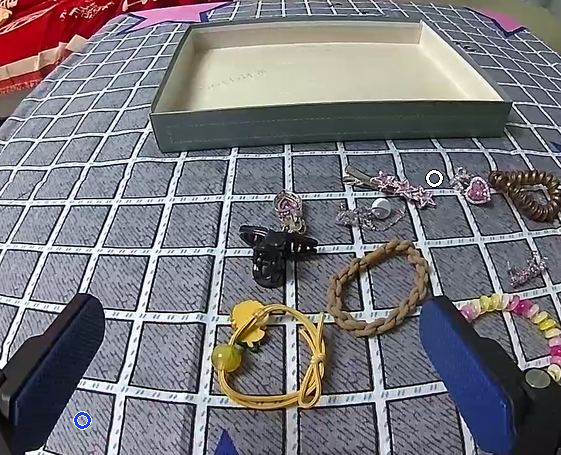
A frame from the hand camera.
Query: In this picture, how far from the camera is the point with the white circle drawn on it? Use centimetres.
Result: 24.7 cm
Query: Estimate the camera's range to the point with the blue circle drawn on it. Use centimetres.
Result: 14.3 cm
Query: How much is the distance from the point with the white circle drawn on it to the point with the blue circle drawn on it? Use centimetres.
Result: 25.7 cm
